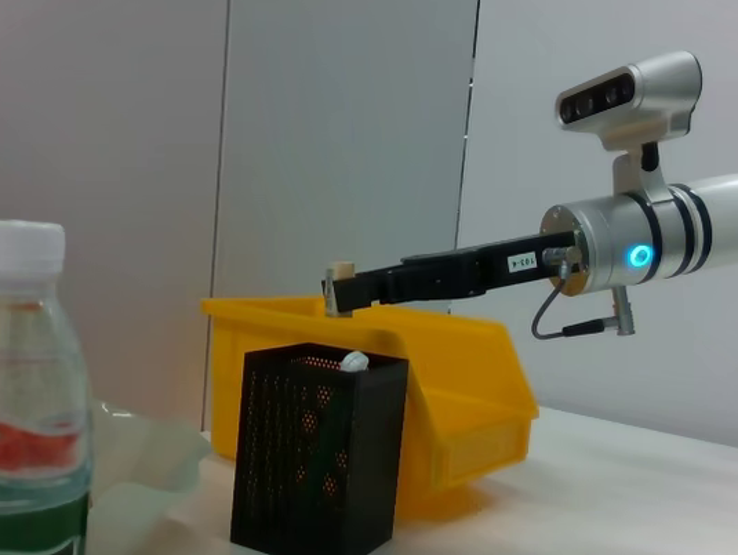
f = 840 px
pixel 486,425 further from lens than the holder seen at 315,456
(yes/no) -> yes
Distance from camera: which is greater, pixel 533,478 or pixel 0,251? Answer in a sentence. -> In terms of distance to the camera, between pixel 533,478 and pixel 0,251 the larger belongs to pixel 533,478.
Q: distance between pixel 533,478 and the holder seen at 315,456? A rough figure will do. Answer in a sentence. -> Pixel 533,478 and the holder seen at 315,456 sit about 28cm from each other.
